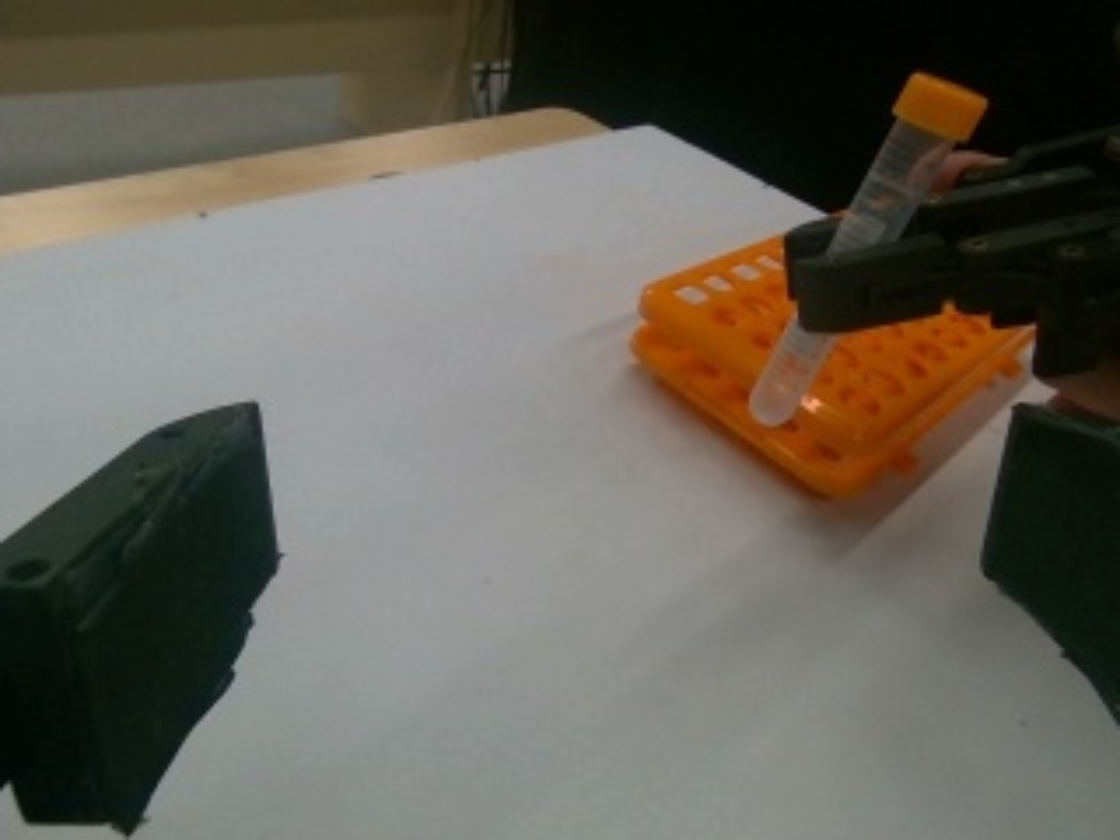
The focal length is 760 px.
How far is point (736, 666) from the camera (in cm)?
25.8
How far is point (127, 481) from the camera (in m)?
0.07
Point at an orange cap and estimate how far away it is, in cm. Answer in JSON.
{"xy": [939, 106], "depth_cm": 19.8}
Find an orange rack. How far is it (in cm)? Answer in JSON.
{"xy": [901, 372], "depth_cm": 32.7}
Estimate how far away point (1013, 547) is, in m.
0.09
